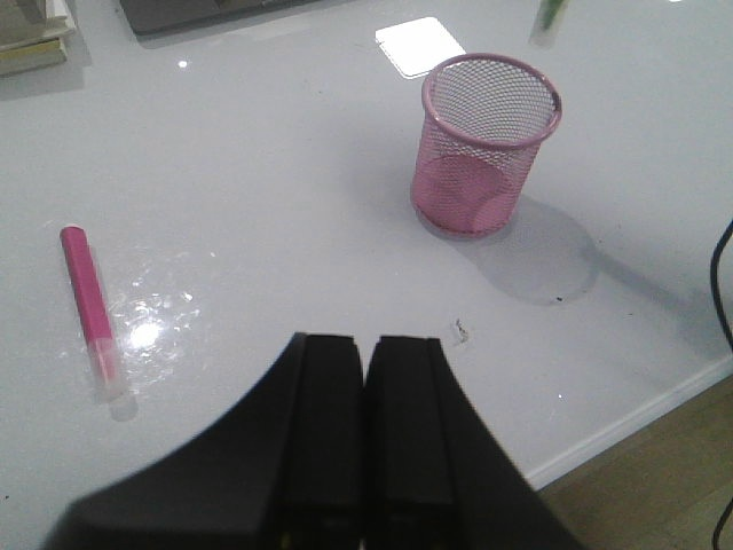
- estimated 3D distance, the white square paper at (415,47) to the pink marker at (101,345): 38 cm.
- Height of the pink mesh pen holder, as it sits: 10 cm.
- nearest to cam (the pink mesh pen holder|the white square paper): The pink mesh pen holder.
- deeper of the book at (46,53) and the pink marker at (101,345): The book.
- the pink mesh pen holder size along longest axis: 12 cm.
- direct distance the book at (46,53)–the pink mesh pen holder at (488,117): 38 cm.
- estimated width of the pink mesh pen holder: 8 cm.
